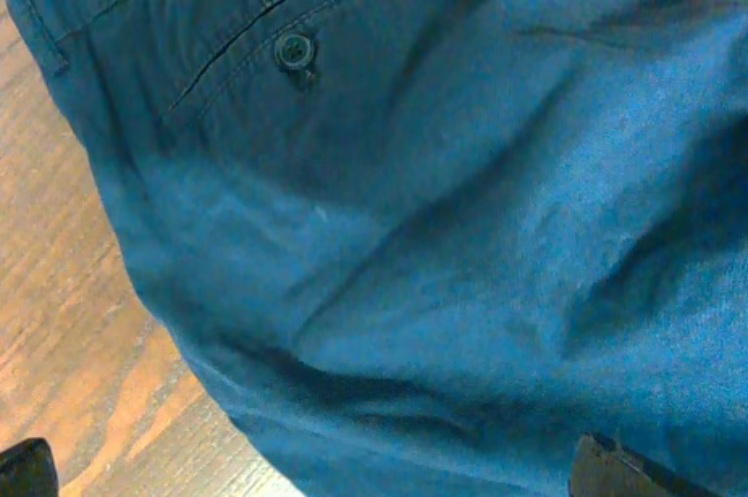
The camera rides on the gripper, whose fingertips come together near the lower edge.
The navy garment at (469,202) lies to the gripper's right.
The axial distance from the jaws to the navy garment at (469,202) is 10.6 centimeters.
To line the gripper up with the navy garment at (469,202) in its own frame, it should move 5.5 centimeters right and 2.3 centimeters up.
